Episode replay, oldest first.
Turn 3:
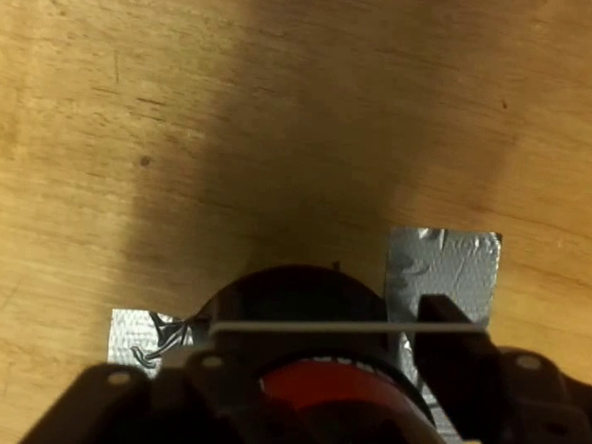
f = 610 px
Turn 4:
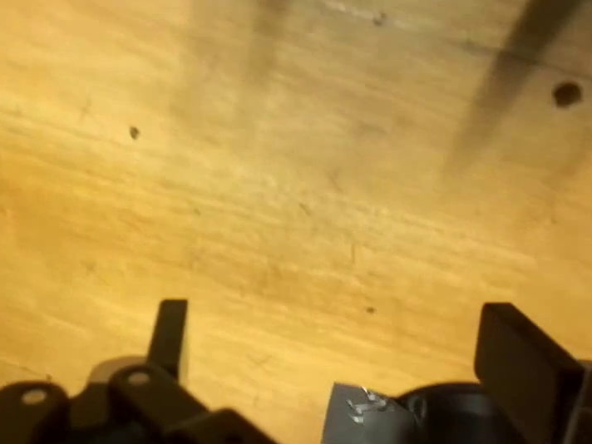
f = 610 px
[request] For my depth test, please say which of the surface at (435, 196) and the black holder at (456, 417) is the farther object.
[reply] the black holder at (456, 417)
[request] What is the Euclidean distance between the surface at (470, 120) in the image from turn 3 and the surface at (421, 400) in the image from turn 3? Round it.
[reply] About 12 cm, straight-line.
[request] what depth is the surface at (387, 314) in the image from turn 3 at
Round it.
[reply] I'd say 27 cm.
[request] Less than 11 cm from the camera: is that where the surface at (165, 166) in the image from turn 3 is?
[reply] no
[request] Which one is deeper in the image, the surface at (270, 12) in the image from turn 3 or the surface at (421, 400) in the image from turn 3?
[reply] Looks like the surface at (270, 12) in the image from turn 3.
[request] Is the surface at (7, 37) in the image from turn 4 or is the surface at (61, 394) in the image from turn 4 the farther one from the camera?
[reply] Looks like the surface at (7, 37) in the image from turn 4.
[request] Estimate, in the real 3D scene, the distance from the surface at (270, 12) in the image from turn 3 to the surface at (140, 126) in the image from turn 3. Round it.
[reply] I'd say 7 cm.
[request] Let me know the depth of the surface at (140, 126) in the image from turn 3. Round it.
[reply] Around 24 cm.
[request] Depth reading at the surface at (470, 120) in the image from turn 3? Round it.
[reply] 26 cm, roughly.
